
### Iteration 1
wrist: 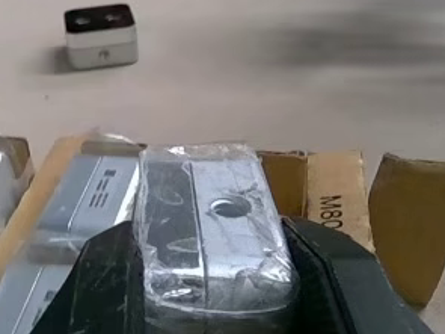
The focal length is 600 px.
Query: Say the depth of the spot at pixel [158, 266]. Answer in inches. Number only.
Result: 3.2
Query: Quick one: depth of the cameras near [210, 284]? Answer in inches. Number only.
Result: 3.1
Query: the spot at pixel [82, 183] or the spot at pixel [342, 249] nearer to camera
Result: spot at pixel [342, 249]
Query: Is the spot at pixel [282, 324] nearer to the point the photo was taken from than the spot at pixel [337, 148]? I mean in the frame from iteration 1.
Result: Yes.

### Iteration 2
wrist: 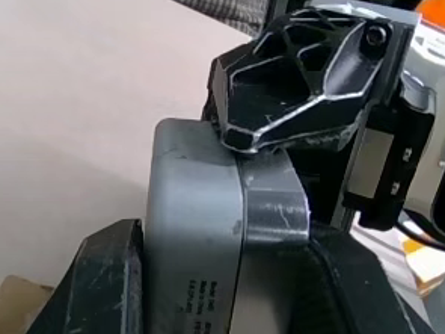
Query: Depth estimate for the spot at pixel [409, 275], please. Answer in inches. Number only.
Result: 15.6
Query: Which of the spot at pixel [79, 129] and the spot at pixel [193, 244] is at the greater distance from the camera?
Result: spot at pixel [79, 129]
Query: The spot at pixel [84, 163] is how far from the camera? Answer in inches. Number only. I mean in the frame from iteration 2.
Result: 13.6
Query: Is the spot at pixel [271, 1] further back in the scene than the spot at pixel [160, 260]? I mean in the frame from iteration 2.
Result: Yes.
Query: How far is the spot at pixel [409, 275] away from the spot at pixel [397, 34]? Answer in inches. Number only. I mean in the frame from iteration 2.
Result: 11.0
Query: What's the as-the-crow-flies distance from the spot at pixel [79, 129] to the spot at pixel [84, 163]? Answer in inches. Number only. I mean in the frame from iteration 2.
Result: 1.5
